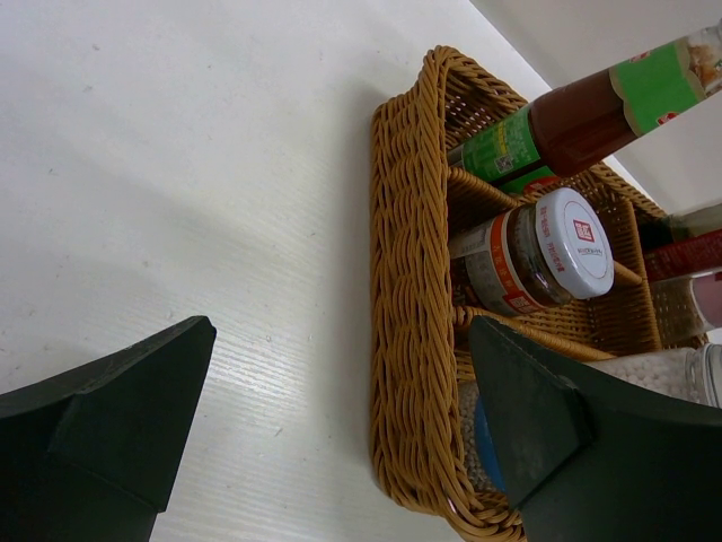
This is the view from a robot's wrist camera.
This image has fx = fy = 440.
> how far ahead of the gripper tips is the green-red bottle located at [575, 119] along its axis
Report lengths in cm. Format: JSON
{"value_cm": 14.2}
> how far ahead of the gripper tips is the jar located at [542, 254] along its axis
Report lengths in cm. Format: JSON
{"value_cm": 7.0}
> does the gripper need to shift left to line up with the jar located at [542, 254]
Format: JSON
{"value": false}
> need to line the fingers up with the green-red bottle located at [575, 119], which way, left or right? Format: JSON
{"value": "right"}
